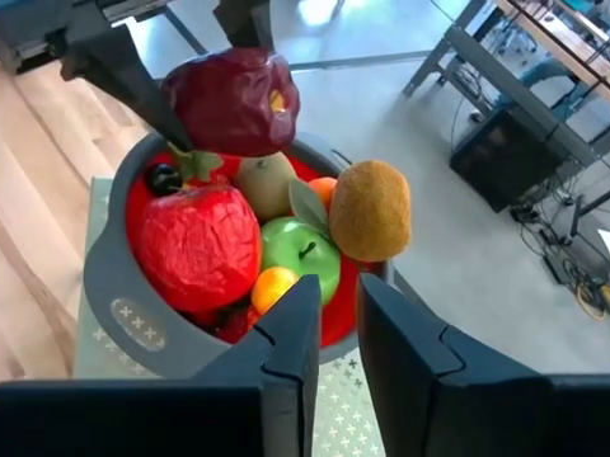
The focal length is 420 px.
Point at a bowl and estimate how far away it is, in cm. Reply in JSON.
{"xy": [131, 324], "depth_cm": 20.6}
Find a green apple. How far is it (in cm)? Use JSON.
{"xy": [303, 260], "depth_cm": 29.2}
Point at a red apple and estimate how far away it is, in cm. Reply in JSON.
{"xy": [197, 248], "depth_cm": 22.5}
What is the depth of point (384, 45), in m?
3.323
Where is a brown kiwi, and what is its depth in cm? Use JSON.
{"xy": [370, 210], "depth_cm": 27.8}
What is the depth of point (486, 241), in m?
2.343
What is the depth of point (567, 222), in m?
2.712
